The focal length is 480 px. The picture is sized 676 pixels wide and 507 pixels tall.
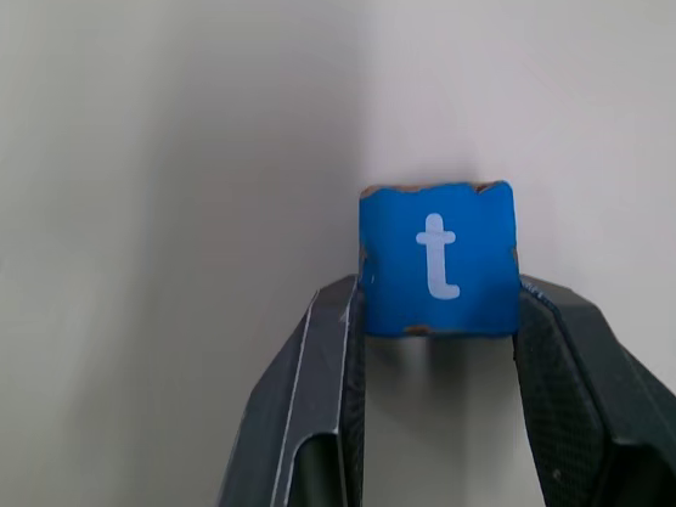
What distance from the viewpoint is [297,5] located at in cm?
12.1

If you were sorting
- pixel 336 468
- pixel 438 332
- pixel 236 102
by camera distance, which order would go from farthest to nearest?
1. pixel 236 102
2. pixel 438 332
3. pixel 336 468

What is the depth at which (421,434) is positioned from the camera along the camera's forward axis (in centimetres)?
9.3

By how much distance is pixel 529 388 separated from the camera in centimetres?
8.4

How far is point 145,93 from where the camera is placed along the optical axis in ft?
0.39

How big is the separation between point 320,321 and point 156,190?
59 mm

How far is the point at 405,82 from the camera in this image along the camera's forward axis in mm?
115

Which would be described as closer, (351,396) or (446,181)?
(351,396)

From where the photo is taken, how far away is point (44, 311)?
0.343 ft

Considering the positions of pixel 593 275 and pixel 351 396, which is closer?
pixel 351 396

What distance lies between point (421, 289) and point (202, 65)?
78mm

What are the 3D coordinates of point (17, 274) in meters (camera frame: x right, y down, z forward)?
(-0.070, 0.005, 0.106)

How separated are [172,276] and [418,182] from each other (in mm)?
58

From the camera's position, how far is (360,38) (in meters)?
0.12

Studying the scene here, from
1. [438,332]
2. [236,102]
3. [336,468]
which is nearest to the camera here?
[336,468]

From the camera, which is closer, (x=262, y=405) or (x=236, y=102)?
(x=262, y=405)

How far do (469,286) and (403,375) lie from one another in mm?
23

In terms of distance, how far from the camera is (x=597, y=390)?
61 mm

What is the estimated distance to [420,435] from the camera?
0.09m

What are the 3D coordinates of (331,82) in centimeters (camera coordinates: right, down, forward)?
(-0.2, -4.2, 11.6)

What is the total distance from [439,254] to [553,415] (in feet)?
0.12

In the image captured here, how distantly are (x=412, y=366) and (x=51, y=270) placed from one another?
8.1 cm

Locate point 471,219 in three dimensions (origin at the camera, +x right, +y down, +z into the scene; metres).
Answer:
(0.027, -0.007, 0.095)
